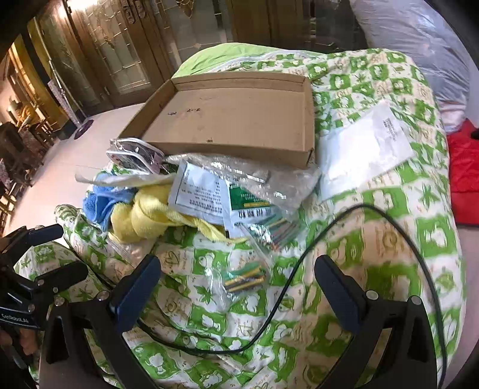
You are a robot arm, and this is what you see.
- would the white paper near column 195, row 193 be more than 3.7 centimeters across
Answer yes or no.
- Yes
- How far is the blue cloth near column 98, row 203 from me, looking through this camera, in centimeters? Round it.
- From the viewpoint of this photo, the blue cloth near column 98, row 203 is 20 centimeters away.
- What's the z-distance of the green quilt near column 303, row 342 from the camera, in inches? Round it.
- Looking through the camera, the green quilt near column 303, row 342 is about 5 inches away.
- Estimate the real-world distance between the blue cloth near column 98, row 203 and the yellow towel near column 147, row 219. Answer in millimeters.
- Straight-line distance, the blue cloth near column 98, row 203 to the yellow towel near column 147, row 219: 101 millimeters.
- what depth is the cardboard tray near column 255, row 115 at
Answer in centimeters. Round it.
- The cardboard tray near column 255, row 115 is at a depth of 27 centimeters.
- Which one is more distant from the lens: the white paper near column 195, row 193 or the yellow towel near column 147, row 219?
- Between the white paper near column 195, row 193 and the yellow towel near column 147, row 219, the more distant from the lens is the white paper.
